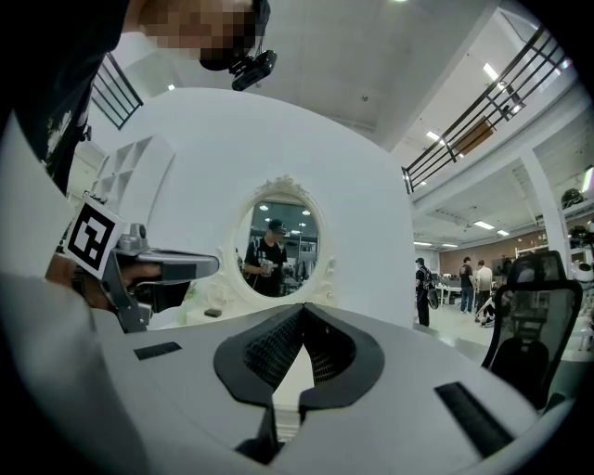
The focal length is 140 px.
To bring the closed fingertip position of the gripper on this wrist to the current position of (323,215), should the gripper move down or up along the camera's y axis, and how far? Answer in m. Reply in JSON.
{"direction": "up", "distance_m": 0.166}

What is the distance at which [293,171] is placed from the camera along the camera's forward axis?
801 millimetres

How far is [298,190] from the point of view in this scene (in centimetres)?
74.1

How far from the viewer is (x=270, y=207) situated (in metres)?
0.772

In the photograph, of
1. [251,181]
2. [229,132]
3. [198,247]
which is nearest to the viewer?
[198,247]

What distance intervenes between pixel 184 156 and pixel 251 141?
541 mm

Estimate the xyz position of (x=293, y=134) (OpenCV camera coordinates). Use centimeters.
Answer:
(-4.3, -74.6, 88.7)

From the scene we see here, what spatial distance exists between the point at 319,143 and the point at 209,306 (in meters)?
1.210

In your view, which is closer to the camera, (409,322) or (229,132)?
(409,322)

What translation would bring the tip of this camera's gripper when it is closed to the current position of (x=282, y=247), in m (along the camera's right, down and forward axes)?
(-0.083, 0.004, 0.630)

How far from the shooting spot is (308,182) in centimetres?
79.2

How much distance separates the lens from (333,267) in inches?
27.10

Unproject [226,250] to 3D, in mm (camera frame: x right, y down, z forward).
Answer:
(-372, 69, 669)

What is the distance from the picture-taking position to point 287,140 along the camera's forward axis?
86.4cm

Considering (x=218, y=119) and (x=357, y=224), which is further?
(x=218, y=119)

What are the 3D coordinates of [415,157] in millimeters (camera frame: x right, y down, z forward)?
(3832, -2634, 3493)

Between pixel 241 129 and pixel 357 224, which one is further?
pixel 241 129

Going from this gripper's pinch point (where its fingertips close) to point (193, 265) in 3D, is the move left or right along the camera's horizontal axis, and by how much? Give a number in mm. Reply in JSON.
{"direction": "left", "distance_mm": 125}

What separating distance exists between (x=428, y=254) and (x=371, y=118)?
4.519m

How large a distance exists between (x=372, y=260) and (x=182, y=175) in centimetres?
133.4

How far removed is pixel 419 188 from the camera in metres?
2.249

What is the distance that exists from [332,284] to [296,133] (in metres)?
1.040

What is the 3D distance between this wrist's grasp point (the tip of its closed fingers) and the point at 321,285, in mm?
594

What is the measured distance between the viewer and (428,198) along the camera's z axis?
208.6 cm

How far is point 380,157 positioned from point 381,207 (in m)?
0.461

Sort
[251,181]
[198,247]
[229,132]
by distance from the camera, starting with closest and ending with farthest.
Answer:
[198,247] → [251,181] → [229,132]

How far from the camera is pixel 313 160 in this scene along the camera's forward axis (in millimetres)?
835
